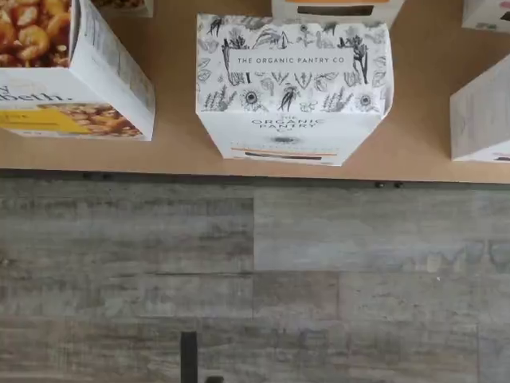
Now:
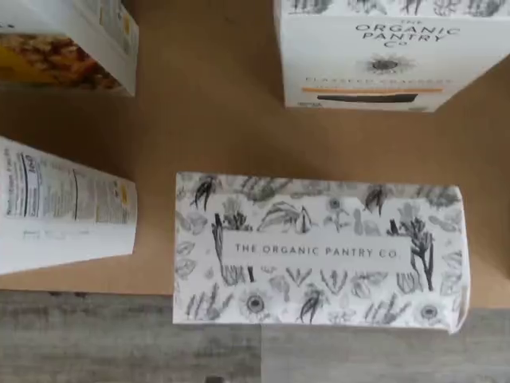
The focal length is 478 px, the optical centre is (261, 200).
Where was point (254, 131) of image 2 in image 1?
hidden
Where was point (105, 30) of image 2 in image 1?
out of view
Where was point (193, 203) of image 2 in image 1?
[209, 31]
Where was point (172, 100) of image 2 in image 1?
[182, 20]
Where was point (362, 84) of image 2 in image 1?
out of view
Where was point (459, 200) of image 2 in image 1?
[384, 23]
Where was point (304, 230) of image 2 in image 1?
[283, 47]
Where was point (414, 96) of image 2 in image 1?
[371, 8]
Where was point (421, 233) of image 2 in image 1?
[359, 45]
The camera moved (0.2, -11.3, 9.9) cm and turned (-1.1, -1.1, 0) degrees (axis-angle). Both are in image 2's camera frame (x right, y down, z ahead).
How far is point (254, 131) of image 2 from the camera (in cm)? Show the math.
In image 1: hidden, so can't triangulate
Depth by eye ≈ 39.3 cm
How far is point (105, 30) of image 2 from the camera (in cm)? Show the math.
In image 1: out of view, so can't triangulate
Depth by eye ≈ 32.0 cm
